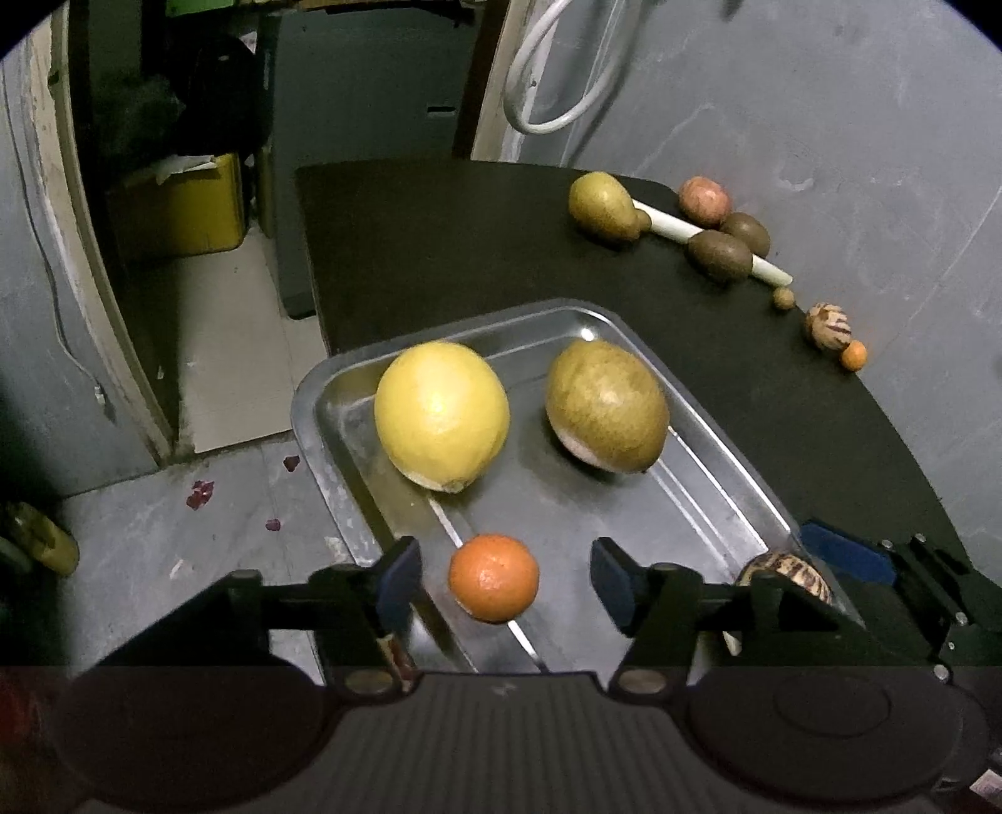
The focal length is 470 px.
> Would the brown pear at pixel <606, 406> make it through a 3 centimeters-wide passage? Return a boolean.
False
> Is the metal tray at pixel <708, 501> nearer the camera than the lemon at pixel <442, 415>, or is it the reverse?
The lemon
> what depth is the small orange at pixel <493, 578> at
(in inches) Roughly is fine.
6 inches
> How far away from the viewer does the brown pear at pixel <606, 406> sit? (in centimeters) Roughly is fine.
20 centimeters
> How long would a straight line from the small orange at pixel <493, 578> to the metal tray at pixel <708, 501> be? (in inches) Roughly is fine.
6 inches
